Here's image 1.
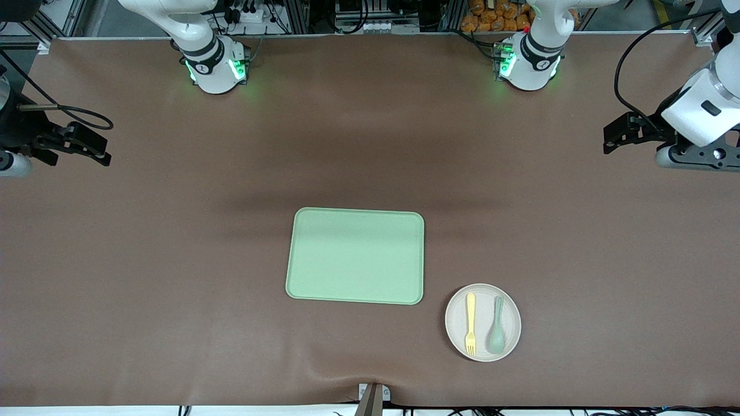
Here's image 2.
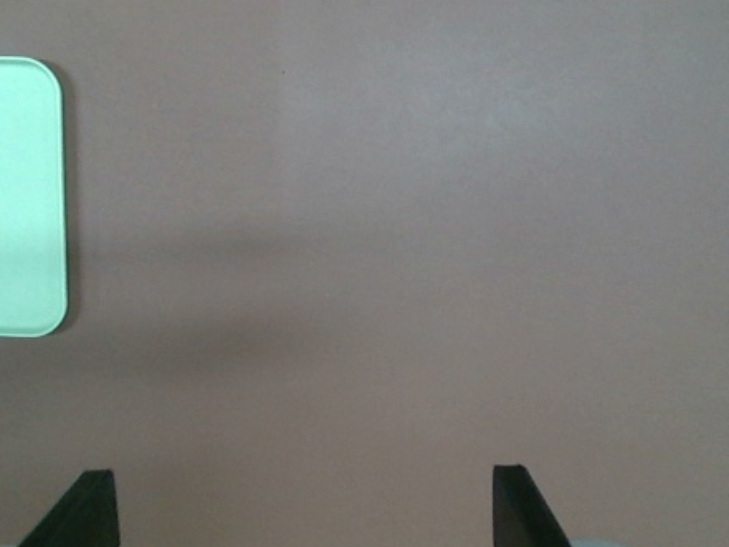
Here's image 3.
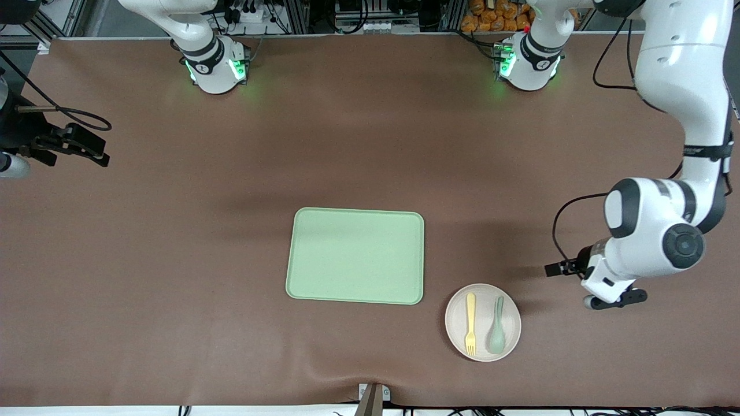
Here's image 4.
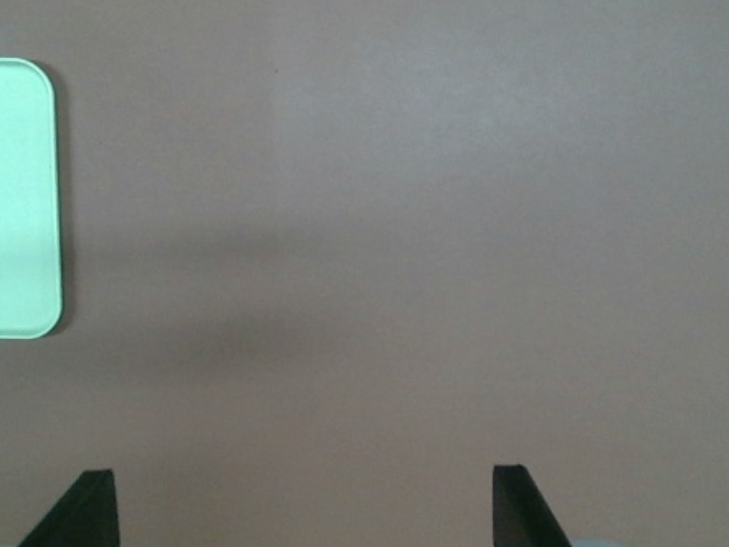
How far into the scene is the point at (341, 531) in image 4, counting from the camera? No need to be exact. 668 mm
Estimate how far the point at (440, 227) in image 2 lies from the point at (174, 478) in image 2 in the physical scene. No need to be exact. 370 mm
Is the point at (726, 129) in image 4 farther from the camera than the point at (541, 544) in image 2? Yes
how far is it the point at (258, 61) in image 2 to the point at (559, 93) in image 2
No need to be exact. 282 mm
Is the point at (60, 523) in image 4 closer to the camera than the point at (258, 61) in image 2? Yes
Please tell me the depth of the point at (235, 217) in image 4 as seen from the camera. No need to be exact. 607 mm
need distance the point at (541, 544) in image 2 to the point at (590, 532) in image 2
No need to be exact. 631 mm
